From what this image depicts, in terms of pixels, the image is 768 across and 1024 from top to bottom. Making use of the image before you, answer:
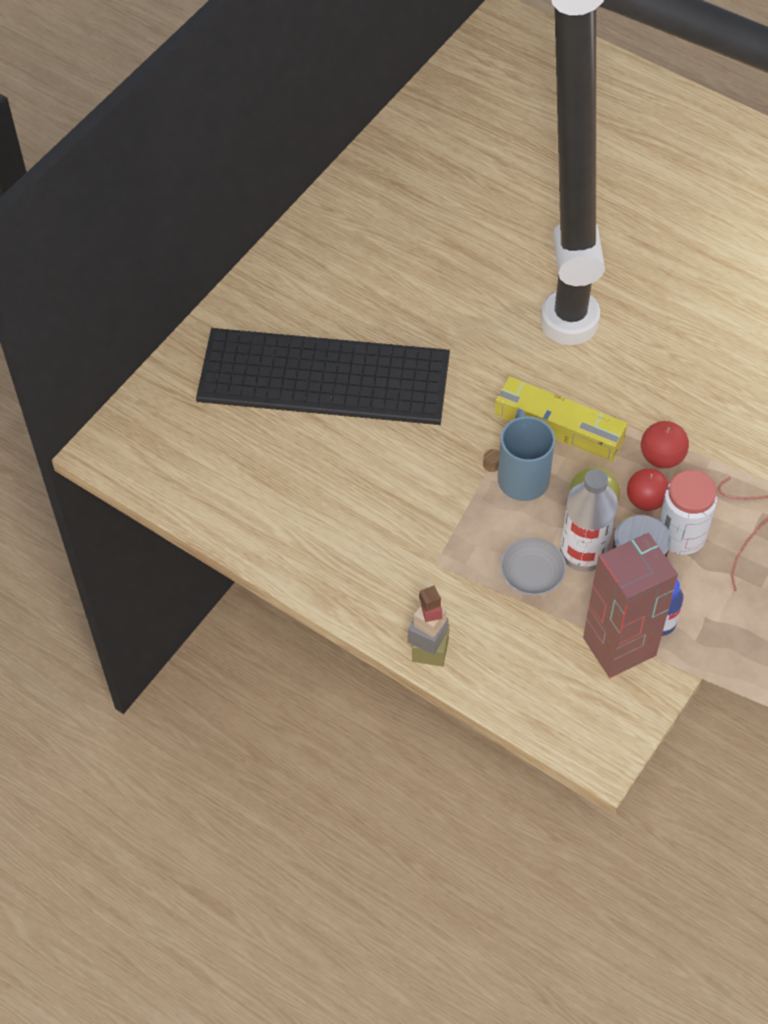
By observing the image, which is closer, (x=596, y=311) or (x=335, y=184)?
(x=596, y=311)

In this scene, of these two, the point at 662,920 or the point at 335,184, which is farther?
the point at 662,920

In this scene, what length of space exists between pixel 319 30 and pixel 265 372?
503 mm

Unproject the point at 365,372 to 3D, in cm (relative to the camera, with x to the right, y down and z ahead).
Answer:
(-2.7, -20.4, 260.1)

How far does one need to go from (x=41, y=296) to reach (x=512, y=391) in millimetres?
682

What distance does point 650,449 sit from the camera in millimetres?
2489

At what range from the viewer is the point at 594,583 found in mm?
2254

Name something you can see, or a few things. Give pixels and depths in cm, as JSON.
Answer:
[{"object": "cube", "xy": [430, 598], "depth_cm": 224.2}, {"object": "box", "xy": [563, 418], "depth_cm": 252.5}]

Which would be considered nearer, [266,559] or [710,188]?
[266,559]

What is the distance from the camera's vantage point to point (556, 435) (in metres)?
2.545

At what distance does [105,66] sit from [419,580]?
213.4cm

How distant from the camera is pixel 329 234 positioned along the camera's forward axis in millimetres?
2763

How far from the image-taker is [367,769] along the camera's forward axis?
3182mm

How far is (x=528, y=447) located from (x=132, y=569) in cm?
79.1

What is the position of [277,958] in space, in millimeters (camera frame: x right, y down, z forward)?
(-180, 753, 3001)

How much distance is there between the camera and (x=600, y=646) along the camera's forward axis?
2.333 m

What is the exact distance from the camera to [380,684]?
3271mm

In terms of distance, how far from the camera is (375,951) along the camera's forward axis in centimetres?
300.7
